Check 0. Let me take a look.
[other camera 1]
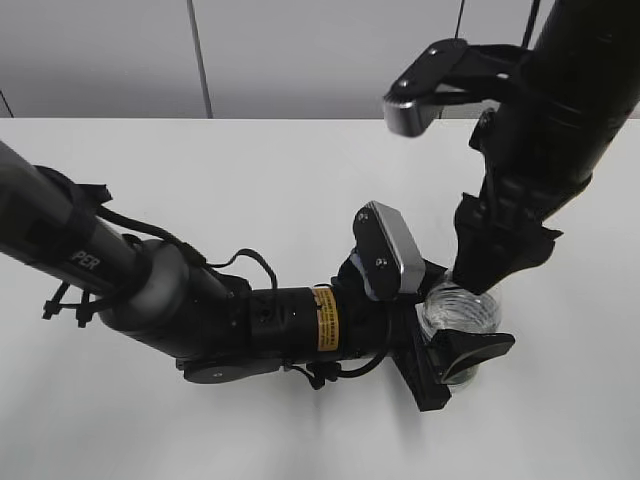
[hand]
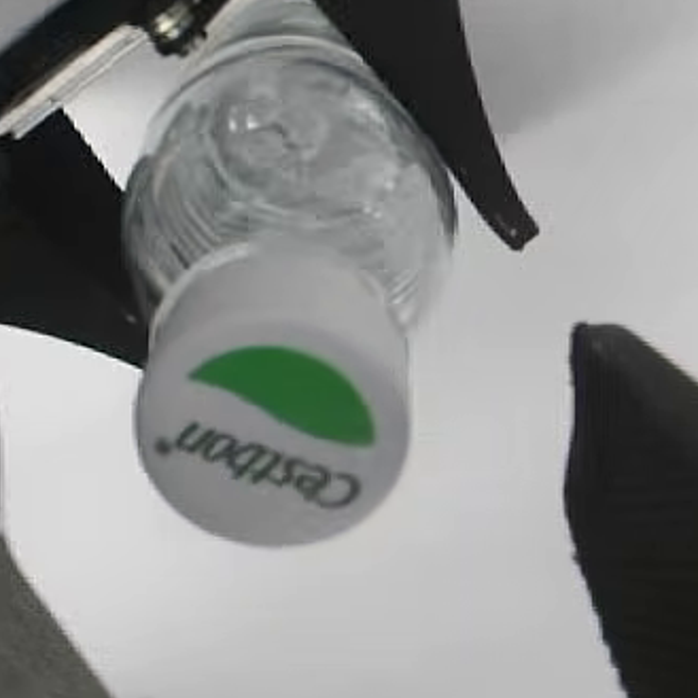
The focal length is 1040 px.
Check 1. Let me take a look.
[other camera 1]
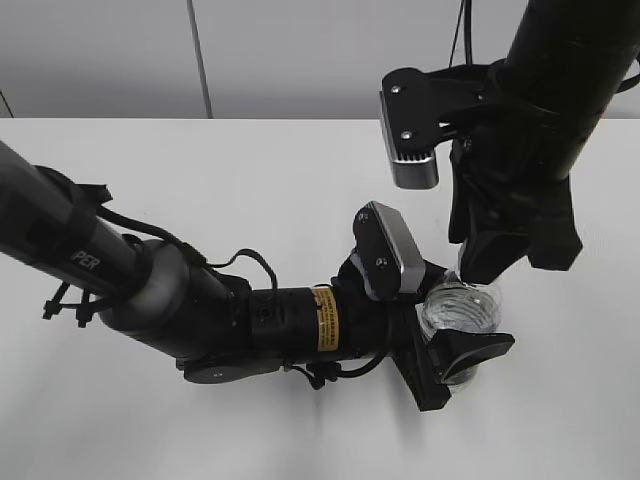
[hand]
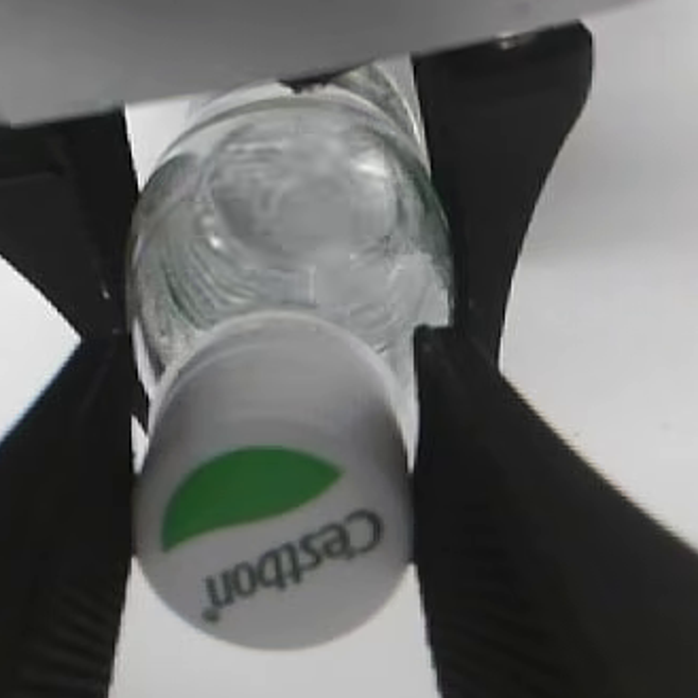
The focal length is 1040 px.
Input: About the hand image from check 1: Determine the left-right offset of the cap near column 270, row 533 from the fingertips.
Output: 0.1 centimetres left
